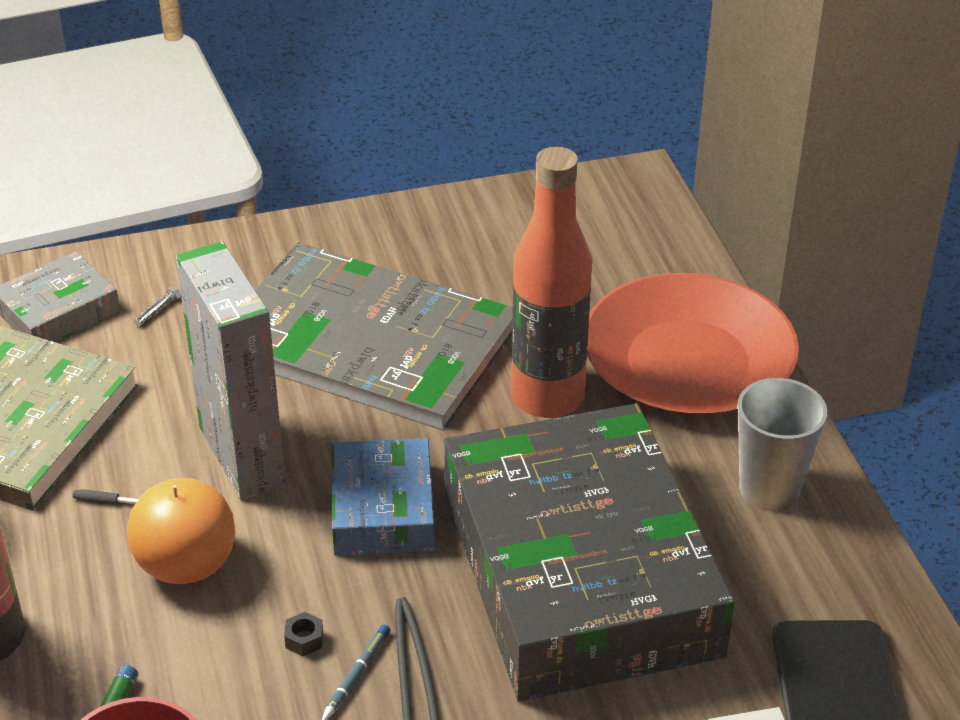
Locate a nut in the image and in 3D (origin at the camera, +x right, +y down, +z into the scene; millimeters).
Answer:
(302,625), at (-125, 187, 1267)

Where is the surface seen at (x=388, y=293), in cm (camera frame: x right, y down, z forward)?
(-7.8, -5.7, 152.7)

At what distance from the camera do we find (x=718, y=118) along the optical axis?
2.61m

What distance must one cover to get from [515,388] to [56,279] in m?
0.41

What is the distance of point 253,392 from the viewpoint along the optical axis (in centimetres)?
130.3

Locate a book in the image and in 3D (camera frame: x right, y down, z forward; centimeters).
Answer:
(380, 334), at (-8.2, -2.1, 148.7)

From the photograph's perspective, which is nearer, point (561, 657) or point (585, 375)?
point (561, 657)

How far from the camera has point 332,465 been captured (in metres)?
1.35

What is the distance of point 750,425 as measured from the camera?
51.44 inches

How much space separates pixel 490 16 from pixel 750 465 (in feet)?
7.83

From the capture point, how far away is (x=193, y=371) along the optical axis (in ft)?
4.53

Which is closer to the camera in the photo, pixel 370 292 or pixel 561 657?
pixel 561 657

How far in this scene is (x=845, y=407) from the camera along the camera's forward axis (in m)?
2.69

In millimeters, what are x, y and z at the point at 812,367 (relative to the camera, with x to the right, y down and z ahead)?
(484, 11, 2615)

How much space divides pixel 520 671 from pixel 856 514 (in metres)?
0.32

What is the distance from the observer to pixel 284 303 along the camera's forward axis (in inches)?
59.72

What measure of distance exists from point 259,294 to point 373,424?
0.18 meters

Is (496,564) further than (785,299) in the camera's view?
No

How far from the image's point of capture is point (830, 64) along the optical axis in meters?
2.26
